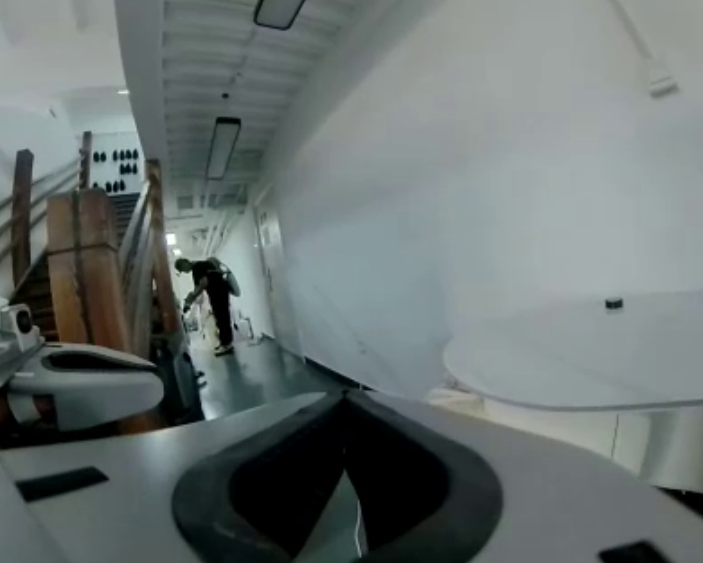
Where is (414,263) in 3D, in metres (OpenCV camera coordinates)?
(0.319, -0.088, 1.353)

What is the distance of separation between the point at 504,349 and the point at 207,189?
4.085m

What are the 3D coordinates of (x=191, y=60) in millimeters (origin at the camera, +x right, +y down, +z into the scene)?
(-1121, -1525, 1359)

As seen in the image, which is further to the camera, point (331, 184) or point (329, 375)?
point (329, 375)

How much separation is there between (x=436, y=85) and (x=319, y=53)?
4.006ft

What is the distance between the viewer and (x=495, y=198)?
36.43 inches

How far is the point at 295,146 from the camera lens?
222.4 centimetres

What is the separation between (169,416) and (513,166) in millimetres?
2368

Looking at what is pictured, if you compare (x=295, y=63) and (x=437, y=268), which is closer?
(x=437, y=268)

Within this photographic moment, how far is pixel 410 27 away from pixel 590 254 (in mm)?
1280

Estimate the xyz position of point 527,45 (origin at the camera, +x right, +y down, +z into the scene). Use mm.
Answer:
(621, -792, 640)

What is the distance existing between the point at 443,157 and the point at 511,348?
2.790ft

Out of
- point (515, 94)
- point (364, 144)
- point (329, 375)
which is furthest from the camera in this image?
point (329, 375)

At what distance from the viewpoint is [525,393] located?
1.264 ft

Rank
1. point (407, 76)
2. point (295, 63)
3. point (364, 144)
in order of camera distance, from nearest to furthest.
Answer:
1. point (407, 76)
2. point (364, 144)
3. point (295, 63)

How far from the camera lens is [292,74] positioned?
180.1 centimetres

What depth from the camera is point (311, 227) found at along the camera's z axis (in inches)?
87.64

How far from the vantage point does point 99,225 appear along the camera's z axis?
0.511 meters

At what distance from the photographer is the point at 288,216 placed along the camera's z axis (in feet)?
8.544

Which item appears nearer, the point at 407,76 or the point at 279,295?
the point at 407,76

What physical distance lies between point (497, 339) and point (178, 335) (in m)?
2.147

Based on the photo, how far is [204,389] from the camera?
2511 millimetres

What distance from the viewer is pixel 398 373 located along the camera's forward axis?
163.0cm
